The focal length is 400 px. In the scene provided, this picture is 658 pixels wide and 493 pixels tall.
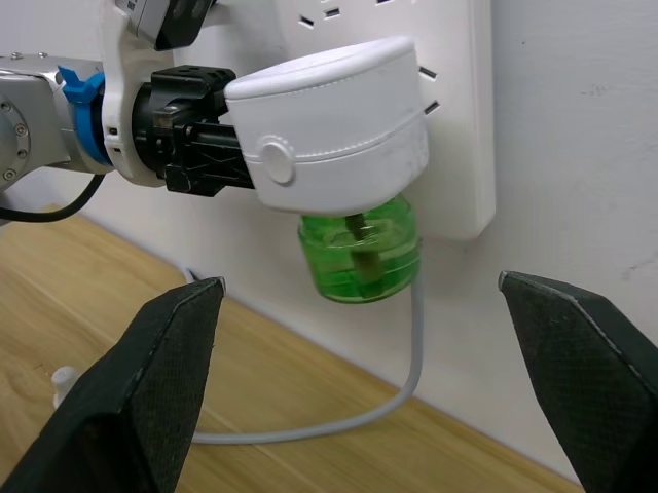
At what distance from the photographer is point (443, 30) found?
162 millimetres

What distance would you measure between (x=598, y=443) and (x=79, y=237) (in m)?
0.591

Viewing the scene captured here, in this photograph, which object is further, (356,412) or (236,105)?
(356,412)

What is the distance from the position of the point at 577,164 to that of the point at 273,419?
27.6 cm

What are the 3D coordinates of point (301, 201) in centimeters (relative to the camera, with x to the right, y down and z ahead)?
(-0.8, -1.4, 12.4)

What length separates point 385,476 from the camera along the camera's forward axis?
11.27 inches

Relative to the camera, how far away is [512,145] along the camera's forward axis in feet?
0.655

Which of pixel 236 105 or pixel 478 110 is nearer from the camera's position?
pixel 236 105

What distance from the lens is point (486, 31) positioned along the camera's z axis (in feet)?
0.527

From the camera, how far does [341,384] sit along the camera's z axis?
346 mm

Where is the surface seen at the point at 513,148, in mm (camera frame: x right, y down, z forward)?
(93, -49, 200)

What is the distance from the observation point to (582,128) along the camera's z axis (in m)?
0.182

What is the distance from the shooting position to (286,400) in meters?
0.336

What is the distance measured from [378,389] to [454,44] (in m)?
0.271

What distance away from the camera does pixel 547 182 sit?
0.664 ft

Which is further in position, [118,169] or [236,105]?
[118,169]
